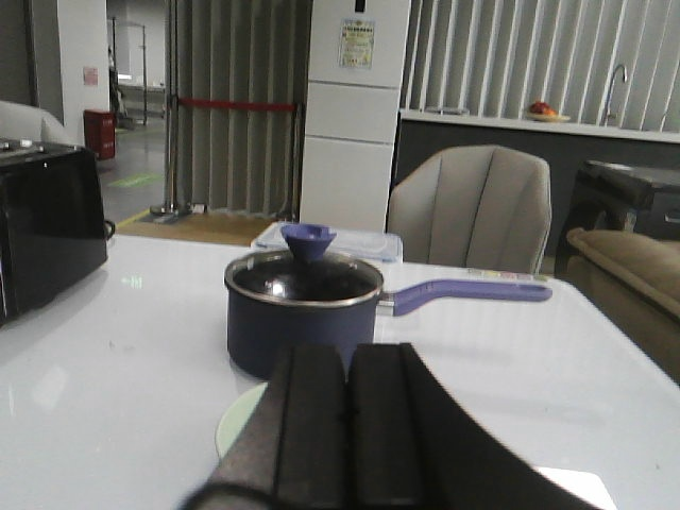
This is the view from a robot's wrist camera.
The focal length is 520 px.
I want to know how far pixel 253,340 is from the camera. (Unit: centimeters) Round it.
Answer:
52 cm
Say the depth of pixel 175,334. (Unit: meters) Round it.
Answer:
0.60 m
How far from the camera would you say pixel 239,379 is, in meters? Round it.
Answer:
0.52 m
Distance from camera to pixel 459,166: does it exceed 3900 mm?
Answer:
no
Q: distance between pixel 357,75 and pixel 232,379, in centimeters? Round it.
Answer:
295 cm
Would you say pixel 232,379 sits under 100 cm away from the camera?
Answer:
yes
